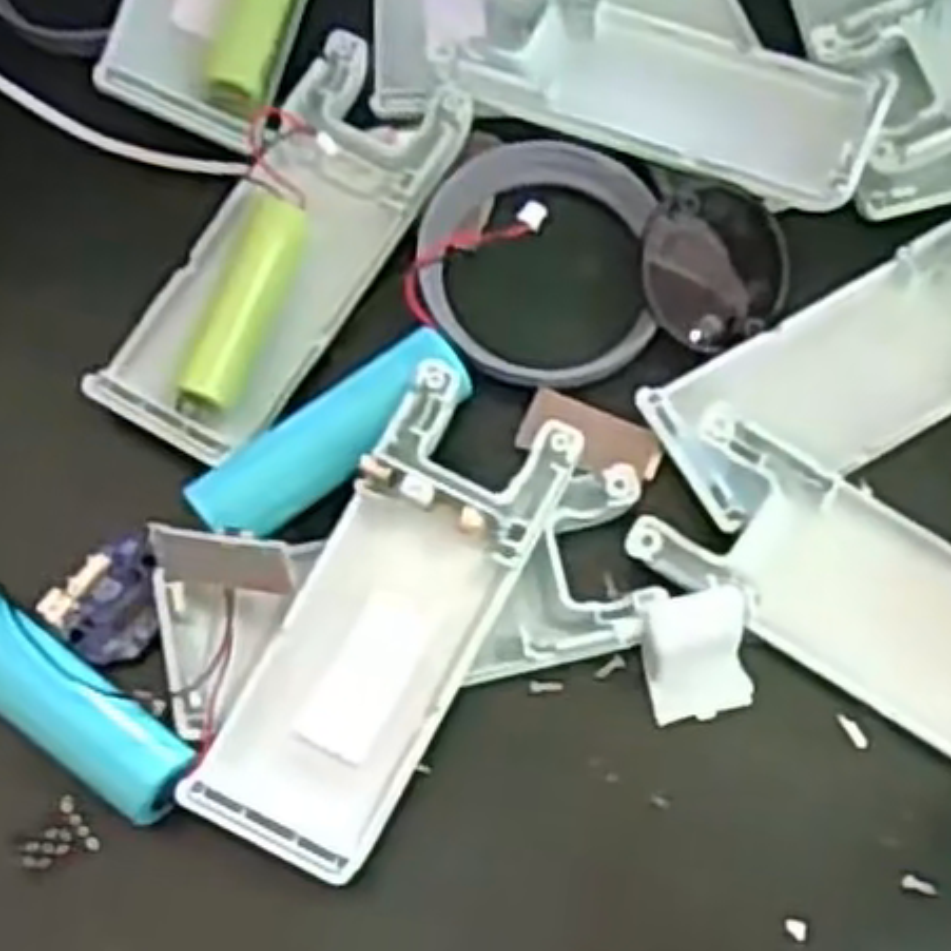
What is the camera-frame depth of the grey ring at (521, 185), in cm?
34.0
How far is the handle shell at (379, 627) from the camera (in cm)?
30.6
